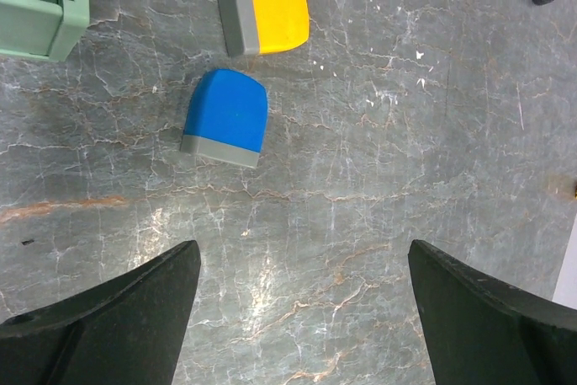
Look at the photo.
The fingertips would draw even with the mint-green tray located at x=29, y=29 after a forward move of 3.8 cm.
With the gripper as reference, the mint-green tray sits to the left.
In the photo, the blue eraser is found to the left of the gripper.
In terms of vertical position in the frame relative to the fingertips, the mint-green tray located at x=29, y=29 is further up.
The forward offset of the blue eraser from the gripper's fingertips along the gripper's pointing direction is 8.7 cm.
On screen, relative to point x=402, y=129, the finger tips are lower.
